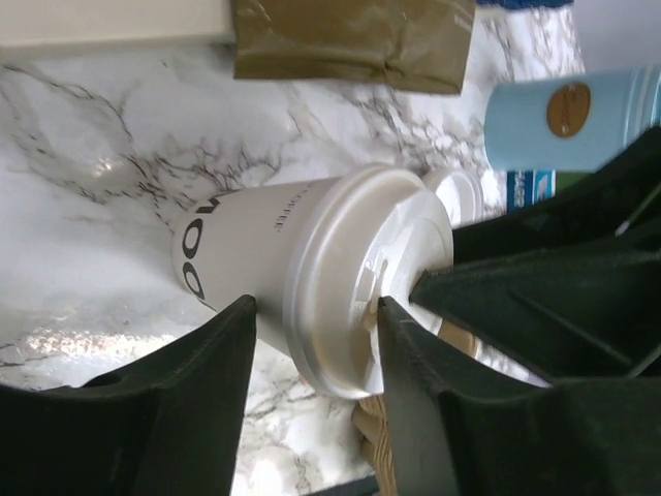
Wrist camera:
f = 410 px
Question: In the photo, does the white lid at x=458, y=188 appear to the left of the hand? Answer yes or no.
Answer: no

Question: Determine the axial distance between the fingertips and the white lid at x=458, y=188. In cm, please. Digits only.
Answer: 21.1

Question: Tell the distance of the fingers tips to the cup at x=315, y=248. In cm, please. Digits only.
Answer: 3.4

